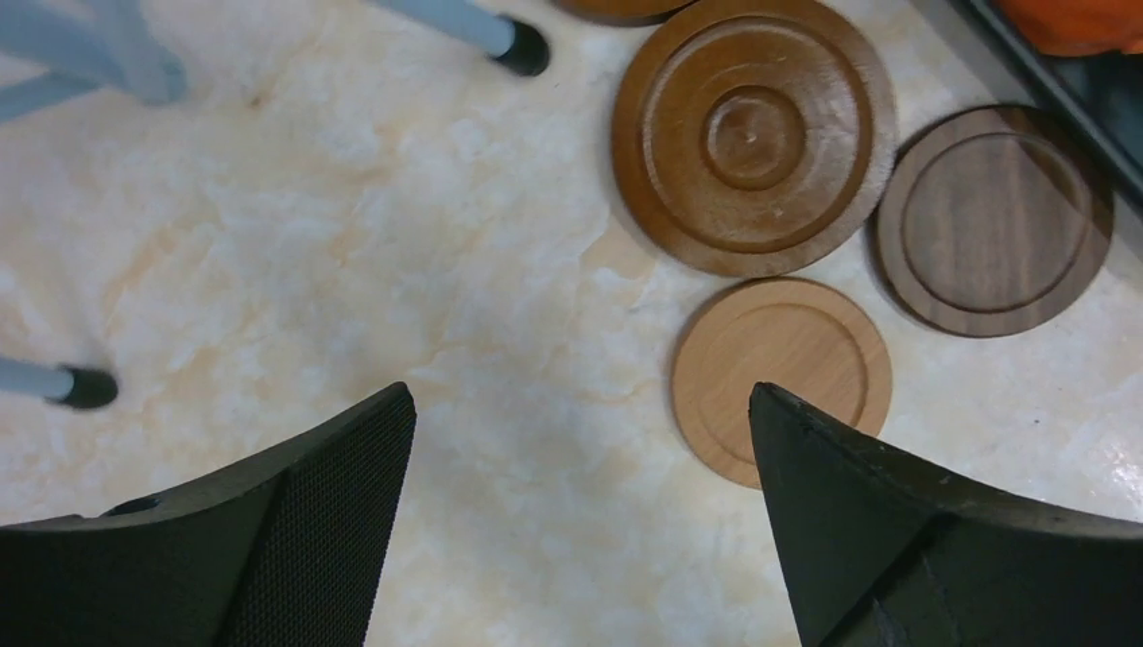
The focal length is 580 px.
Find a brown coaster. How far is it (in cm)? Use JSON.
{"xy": [783, 333], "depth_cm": 23.9}
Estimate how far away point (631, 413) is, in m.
0.252
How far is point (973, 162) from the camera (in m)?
0.228
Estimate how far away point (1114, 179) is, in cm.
21.6
